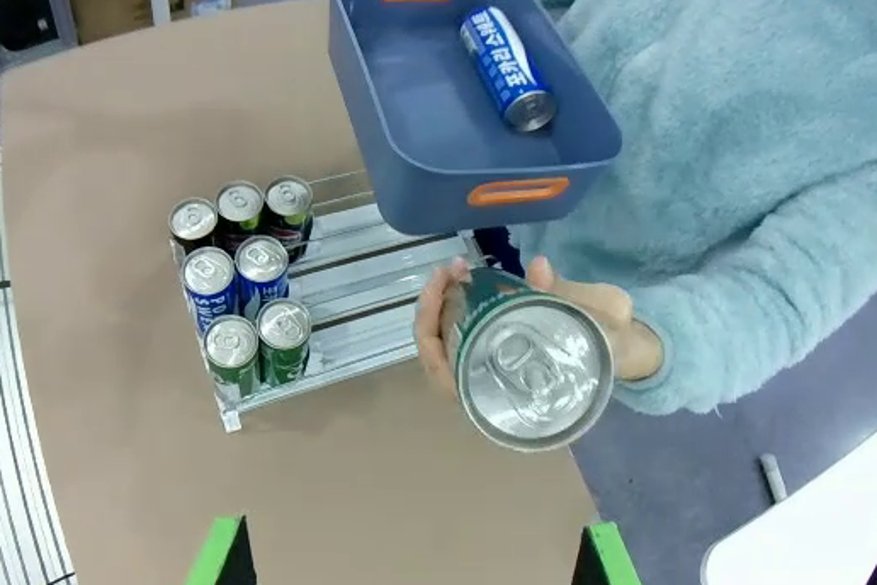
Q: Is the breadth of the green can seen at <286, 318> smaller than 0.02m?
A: No.
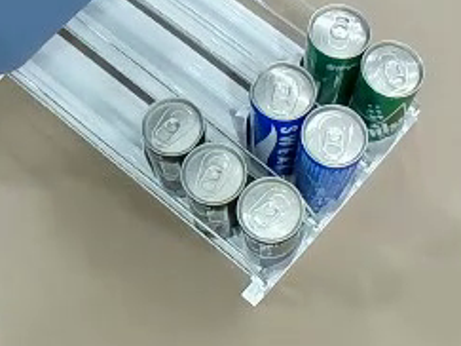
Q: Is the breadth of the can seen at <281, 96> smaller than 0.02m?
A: No.
